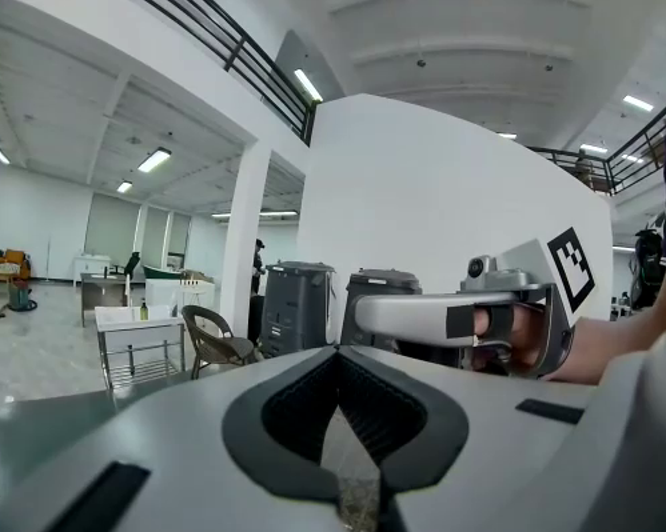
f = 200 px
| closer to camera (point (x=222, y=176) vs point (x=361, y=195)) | point (x=361, y=195) |
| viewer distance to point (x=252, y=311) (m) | 2.2 |
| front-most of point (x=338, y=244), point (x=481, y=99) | point (x=338, y=244) |
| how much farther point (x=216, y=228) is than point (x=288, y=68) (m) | 2.1 |
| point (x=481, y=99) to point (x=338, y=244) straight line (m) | 5.6 |
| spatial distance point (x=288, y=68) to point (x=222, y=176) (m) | 2.8 |
